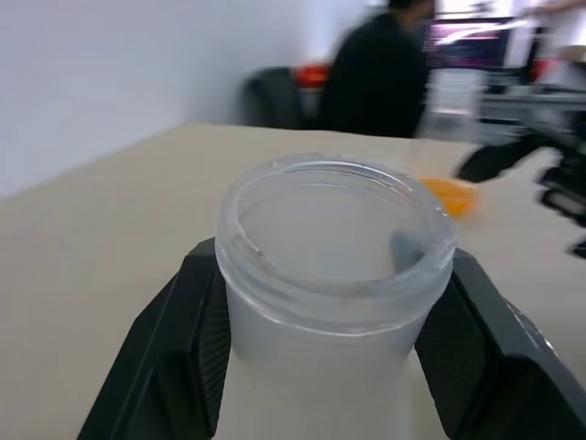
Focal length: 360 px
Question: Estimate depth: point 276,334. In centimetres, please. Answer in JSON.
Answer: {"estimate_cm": 6.3}

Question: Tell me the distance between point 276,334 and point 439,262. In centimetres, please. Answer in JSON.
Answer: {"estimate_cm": 3.2}

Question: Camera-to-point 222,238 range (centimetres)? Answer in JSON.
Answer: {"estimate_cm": 6.7}

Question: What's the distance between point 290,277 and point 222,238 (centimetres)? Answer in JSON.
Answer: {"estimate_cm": 1.6}

